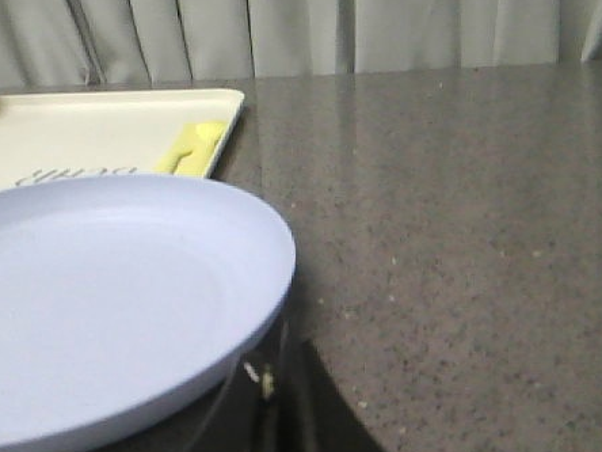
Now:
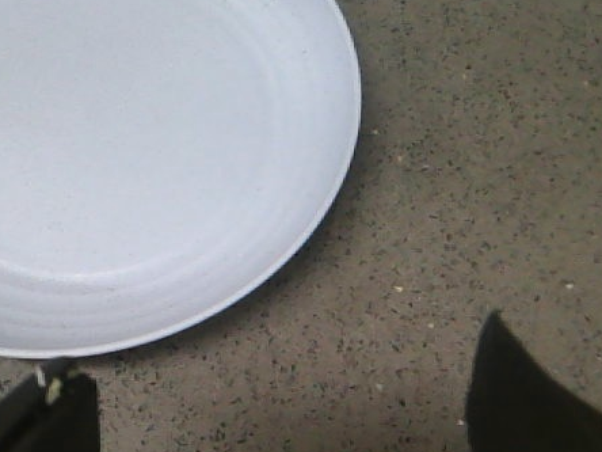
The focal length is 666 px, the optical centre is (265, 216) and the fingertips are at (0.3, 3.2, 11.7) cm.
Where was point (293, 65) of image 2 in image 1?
[241, 262]
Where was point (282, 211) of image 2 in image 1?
[235, 344]
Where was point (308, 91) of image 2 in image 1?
[255, 273]
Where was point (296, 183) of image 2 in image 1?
[247, 326]
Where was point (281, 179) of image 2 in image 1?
[234, 330]
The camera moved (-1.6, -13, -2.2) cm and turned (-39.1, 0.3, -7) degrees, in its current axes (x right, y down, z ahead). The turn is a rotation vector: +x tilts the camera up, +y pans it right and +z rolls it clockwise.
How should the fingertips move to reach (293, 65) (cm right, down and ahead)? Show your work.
In image 1: (241, 262)
Lens distortion: small
Without the rotation = (241, 262) rotated by (39.1, -0.3, 7) degrees = (258, -256)
Parallax in y = -256 − 65 = -321 px
Pixels from centre = -256 − 216 = -472 px
Depth = (focal length × move down − pixels from centre × move ahead) ÷ parallax = (666 × (-13) − (-472) × (-2.2)) ÷ (-321) = (-8658 − 1038.4) ÷ (-321) = -9696.4 ÷ (-321) = 30.2 cm
Right of the camera = (x − centre x) × depth ÷ focal length = (293 − 265) × 30.2 ÷ 666 = 1.3 cm
Down from the camera = (y − centre y) × depth ÷ focal length = (65 − 216) × 30.2 ÷ 666 = -6.8 cm
From the fingertips = (right, down, depth) − fingertips = (1.3, -6.8, 30.2) − (0.3, 3.2, 11.7) = (1.0, -10.0, 18.5) cm
Would closing now pinch that exact spot? no
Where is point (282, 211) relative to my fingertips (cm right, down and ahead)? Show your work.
In image 1: (235, 344)
Lens distortion: small
Without the rotation = (235, 344) rotated by (39.1, -0.3, 7) degrees = (242, -146)
Parallax in y = -146 − 211 = -357 px
Pixels from centre = -146 − 216 = -362 px
Depth = (focal length × move down − pixels from centre × move ahead) ÷ parallax = (666 × (-13) − (-362) × (-2.2)) ÷ (-357) = (-8658 − 796.4) ÷ (-357) = -9454.4 ÷ (-357) = 26.5 cm
Right of the camera = (x − centre x) × depth ÷ focal length = (282 − 265) × 26.5 ÷ 666 = 0.7 cm
Down from the camera = (y − centre y) × depth ÷ focal length = (211 − 216) × 26.5 ÷ 666 = -0.2 cm
From the fingertips = (right, down, depth) − fingertips = (0.7, -0.2, 26.5) − (0.3, 3.2, 11.7) = (0.4, -3.4, 14.8) cm
Would closing now pinch that exact spot? no
